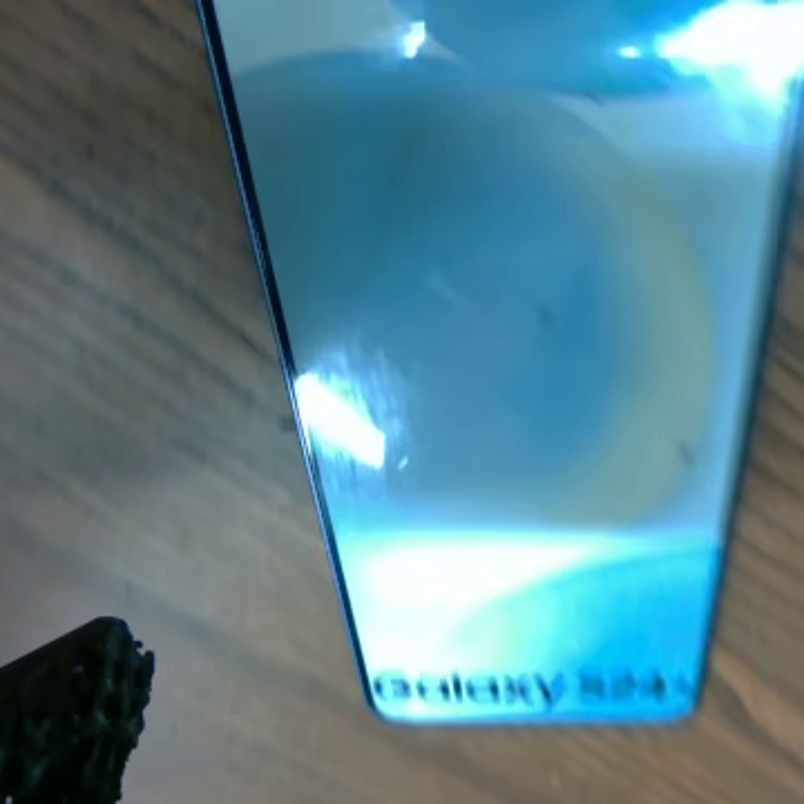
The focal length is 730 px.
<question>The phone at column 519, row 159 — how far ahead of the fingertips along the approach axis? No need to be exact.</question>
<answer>Close to 0.03 m.</answer>
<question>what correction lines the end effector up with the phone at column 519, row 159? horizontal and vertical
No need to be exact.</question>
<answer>Move 0.00 m right and 0.06 m up to align with the phone at column 519, row 159.</answer>
